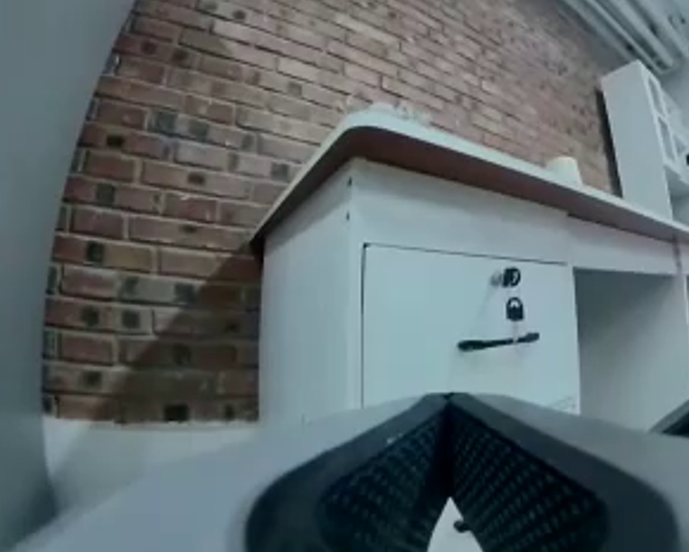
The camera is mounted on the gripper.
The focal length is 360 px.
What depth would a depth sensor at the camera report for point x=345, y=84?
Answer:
0.922 metres.
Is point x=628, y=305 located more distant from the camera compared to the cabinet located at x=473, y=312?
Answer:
Yes.
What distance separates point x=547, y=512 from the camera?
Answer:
0.061 metres.
